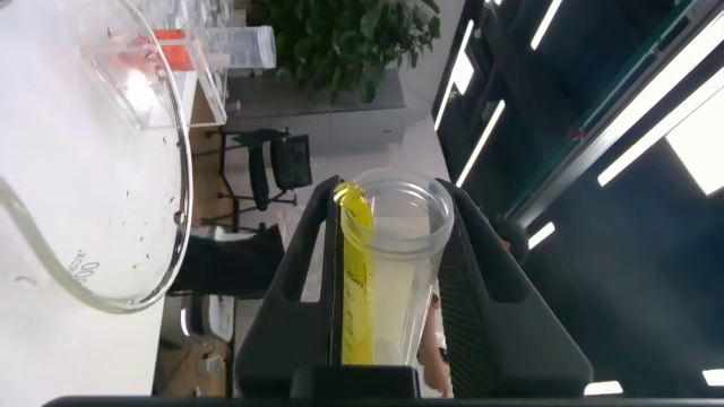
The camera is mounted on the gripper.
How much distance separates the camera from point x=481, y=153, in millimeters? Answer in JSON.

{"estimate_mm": 5019}

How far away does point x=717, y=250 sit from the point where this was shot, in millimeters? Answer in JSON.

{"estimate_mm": 2819}

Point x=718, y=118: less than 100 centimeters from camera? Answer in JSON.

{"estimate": false}

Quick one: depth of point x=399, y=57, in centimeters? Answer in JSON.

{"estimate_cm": 297.6}

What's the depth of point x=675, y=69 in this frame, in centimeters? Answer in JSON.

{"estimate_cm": 250.9}

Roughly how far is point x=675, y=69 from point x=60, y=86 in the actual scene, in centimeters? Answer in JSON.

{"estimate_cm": 340.9}

